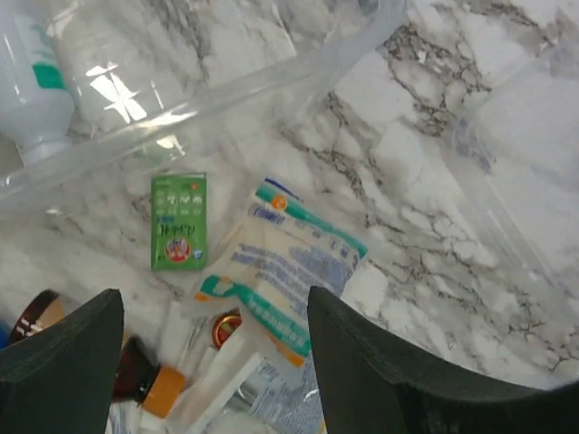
Q: Vertical direction only, in the image: which way is the orange cap at pixel [168, 383] from the small green carton at pixel [179, 195], up or down?
A: down
Q: In the photo, does the orange cap at pixel [168, 383] need to be moved right or left to come in line with the stationary gripper?
A: right
Q: Tell me if the small green carton at pixel [179, 195] is on the right or left side of the gripper as shown in the photo.
A: left
